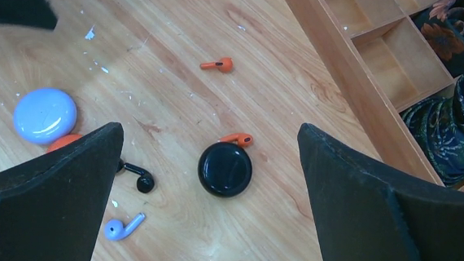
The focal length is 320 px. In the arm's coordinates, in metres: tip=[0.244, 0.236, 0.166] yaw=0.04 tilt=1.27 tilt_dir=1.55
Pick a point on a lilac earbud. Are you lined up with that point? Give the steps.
Lilac earbud: at (116, 231)
Where the gripper would land if lowered straight down: (184, 175)
Error right in the picture ~ -0.053 m
Error up in the picture ~ -0.046 m
Picture right, in the arm's axes = (cos(yaw), sin(yaw)) = (cos(0.04), sin(0.04)) = (0.999, 0.040)
Picture up, in the arm's axes = (-sin(yaw), cos(yaw)) = (-0.040, 0.999)
Move = error right * picture right + error up * picture up = -0.053 * (0.999, 0.040) + (-0.046) * (-0.040, 0.999) = (-0.051, -0.048) m
Goal = tip + move = (0.244, 0.236) + (-0.051, -0.048) = (0.193, 0.188) m
Length of the move = sqrt((-0.051)**2 + (-0.048)**2) = 0.070 m
Lined up (within 0.02 m)? 0.070 >= 0.02, so no
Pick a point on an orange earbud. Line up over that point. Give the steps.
Orange earbud: at (244, 139)
Where the gripper would land if lowered straight down: (184, 175)
Error right in the picture ~ 0.054 m
Error up in the picture ~ 0.033 m
Picture right, in the arm's axes = (cos(yaw), sin(yaw)) = (cos(0.04), sin(0.04)) = (0.999, 0.040)
Picture up, in the arm's axes = (-sin(yaw), cos(yaw)) = (-0.040, 0.999)
Move = error right * picture right + error up * picture up = 0.054 * (0.999, 0.040) + 0.033 * (-0.040, 0.999) = (0.053, 0.035) m
Goal = tip + move = (0.244, 0.236) + (0.053, 0.035) = (0.297, 0.271) m
Length of the move = sqrt(0.053**2 + 0.035**2) = 0.064 m
Already lined up (within 0.02 m)? 0.064 >= 0.02, so no
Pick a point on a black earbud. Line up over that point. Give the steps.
Black earbud: at (145, 182)
Where the gripper would land if lowered straight down: (184, 175)
Error right in the picture ~ -0.033 m
Error up in the picture ~ -0.008 m
Picture right, in the arm's axes = (cos(yaw), sin(yaw)) = (cos(0.04), sin(0.04)) = (0.999, 0.040)
Picture up, in the arm's axes = (-sin(yaw), cos(yaw)) = (-0.040, 0.999)
Move = error right * picture right + error up * picture up = -0.033 * (0.999, 0.040) + (-0.008) * (-0.040, 0.999) = (-0.033, -0.009) m
Goal = tip + move = (0.244, 0.236) + (-0.033, -0.009) = (0.211, 0.227) m
Length of the move = sqrt((-0.033)**2 + (-0.009)**2) = 0.034 m
Already lined up (within 0.02 m)? 0.034 >= 0.02, so no
